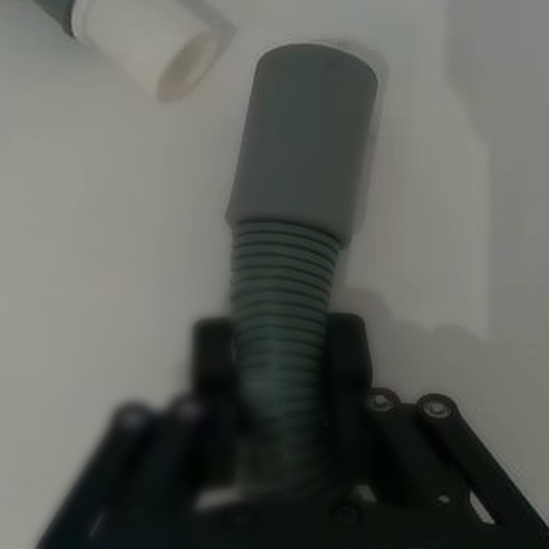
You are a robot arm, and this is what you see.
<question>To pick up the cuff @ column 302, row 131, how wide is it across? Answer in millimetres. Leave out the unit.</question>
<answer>29</answer>
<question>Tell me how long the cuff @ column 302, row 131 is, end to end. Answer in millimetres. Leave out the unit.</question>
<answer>42</answer>
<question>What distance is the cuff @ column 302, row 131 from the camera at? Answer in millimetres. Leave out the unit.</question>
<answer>168</answer>
